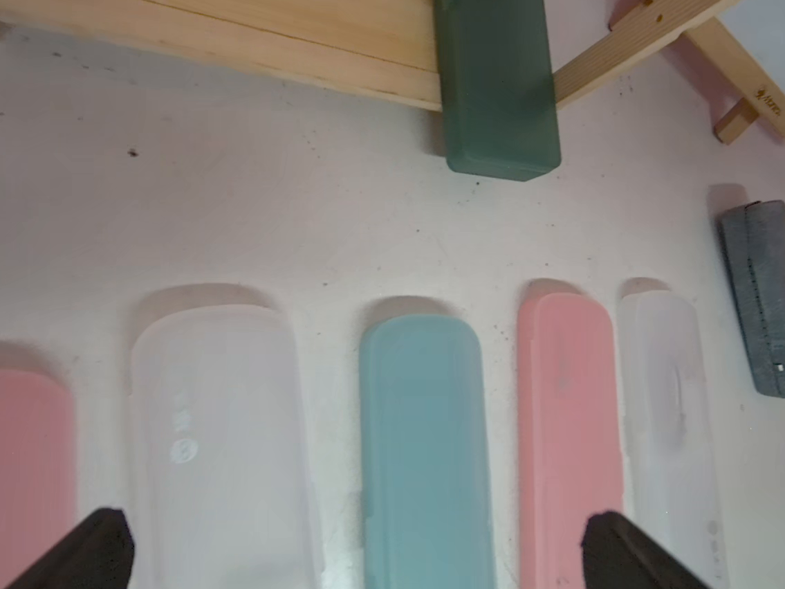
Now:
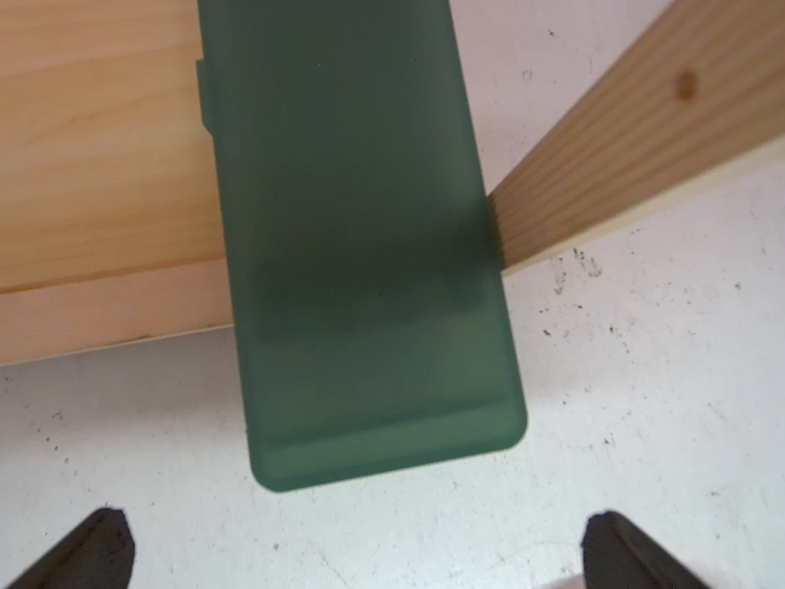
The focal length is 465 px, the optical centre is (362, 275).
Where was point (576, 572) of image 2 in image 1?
[541, 277]
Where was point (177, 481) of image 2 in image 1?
[373, 184]
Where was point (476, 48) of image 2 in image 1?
hidden
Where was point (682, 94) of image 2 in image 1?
[656, 17]
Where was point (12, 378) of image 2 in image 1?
[292, 102]
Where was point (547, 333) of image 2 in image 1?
hidden
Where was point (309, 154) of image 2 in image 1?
[488, 30]
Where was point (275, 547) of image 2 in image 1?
[417, 230]
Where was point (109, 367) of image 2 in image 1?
[343, 115]
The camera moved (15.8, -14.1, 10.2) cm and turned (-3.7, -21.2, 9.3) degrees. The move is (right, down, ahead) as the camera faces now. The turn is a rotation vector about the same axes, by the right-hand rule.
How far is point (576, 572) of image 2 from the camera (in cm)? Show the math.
In image 1: (541, 277)
Lens distortion: small, but non-square pixels can throw off triangulation
Estimated depth ~ 15.7 cm
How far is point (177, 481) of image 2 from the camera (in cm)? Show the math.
In image 1: (373, 184)
Lens distortion: small, but non-square pixels can throw off triangulation
Estimated depth ~ 15.4 cm
